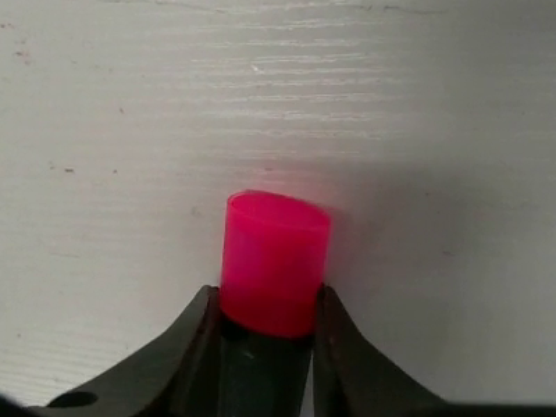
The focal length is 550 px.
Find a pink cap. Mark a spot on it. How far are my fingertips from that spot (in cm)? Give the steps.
Where the fingertips would meet: pixel (272, 301), depth ~ 14.9 cm
Pink cap: pixel (277, 232), depth ~ 12.7 cm
Forward = object depth - fingertip depth = 12.7 - 14.9 = -2.2 cm
Right of the fingertips ~ 0.2 cm
Down from the fingertips ~ -1.8 cm
Distance = sqrt(forward**2 + right**2 + down**2) = sqrt((-2.2)**2 + 0.2**2 + (-1.8)**2) = 2.8 cm
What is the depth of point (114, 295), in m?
0.166
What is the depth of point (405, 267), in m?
0.140
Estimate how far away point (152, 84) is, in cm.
13.0
